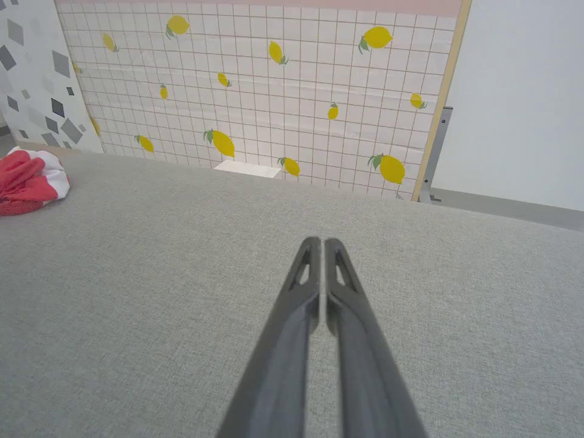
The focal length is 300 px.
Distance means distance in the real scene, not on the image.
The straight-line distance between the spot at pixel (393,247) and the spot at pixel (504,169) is 0.89 m.
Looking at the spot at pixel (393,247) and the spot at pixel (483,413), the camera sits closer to the spot at pixel (483,413).
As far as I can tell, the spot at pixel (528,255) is 0.34 m from the camera.
